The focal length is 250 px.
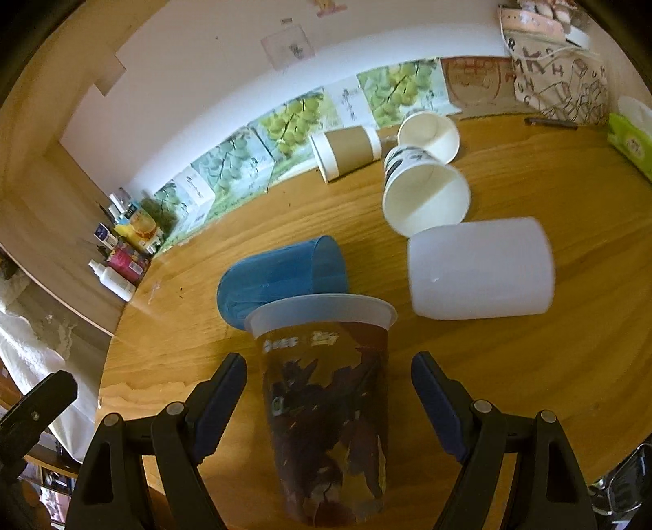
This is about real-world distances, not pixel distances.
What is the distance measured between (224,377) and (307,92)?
441mm

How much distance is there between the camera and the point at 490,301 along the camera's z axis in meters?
0.12

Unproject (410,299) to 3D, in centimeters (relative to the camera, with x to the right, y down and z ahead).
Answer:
(6.1, 0.9, 18.5)

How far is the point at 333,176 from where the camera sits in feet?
1.01

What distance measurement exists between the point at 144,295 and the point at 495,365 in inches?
21.76

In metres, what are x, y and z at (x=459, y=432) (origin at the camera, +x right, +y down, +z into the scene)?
(0.042, 0.047, 0.064)

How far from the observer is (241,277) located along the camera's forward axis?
0.629 ft

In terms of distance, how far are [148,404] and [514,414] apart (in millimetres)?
384

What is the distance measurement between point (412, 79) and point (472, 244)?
0.39 meters

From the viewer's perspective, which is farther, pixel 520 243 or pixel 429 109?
pixel 429 109

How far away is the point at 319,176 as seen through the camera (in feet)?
1.12

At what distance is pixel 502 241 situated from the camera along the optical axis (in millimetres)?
119

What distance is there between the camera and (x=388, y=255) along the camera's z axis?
21.6 cm

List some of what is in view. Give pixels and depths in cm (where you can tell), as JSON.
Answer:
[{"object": "white plastic cup", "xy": [480, 269], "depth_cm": 12.3}, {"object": "blue cup", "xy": [281, 277], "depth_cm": 17.1}, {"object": "printed brown cup", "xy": [326, 404]}]

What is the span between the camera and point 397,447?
0.431 ft

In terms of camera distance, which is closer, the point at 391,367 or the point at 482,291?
the point at 482,291

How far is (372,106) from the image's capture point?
0.36 meters

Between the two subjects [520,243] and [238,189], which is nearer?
[520,243]
